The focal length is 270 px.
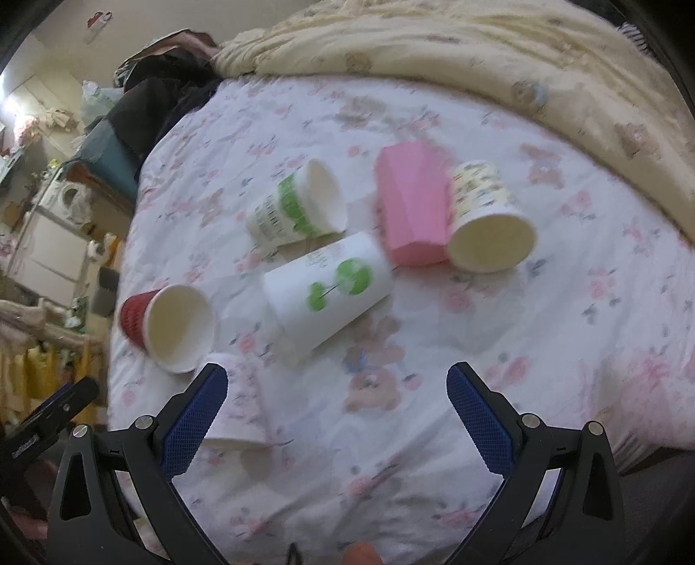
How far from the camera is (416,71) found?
0.940ft

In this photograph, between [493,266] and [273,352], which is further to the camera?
[273,352]

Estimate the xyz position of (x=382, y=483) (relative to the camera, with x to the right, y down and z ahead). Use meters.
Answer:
(0.032, 0.138, 0.151)

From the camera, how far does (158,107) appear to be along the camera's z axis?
0.584m

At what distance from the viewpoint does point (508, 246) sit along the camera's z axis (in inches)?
6.54

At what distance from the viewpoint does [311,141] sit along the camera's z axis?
0.336m

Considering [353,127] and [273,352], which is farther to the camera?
[353,127]

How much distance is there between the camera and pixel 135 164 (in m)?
0.472

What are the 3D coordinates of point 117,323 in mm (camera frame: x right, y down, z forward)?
(-332, 51, 302)

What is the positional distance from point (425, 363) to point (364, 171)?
0.706ft

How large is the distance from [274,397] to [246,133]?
428 mm

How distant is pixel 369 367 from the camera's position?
200 millimetres

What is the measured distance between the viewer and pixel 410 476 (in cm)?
14.8

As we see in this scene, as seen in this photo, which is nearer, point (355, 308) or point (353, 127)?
point (355, 308)

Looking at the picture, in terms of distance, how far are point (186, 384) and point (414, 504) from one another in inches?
9.68

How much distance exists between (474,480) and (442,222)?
189mm

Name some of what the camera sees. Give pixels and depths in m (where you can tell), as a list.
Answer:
- small pink-patterned cup [237, 404]
- sheet [565, 326]: 0.149 m

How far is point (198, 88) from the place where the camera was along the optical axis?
70.5 cm
